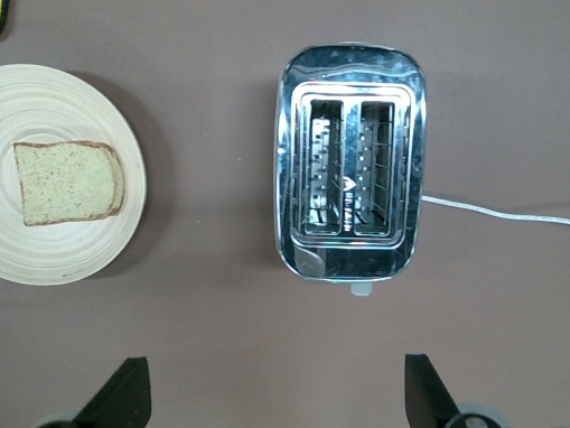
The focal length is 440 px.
please estimate depth for the plate
Answer in centimetres. Leave out the unit.

61.7

Determine the physical width of the toast. Answer in centimetres. Leave out the unit.

14.7

What distance is the toast from the camera at, in centimetres? Leave out the unit.

59.4

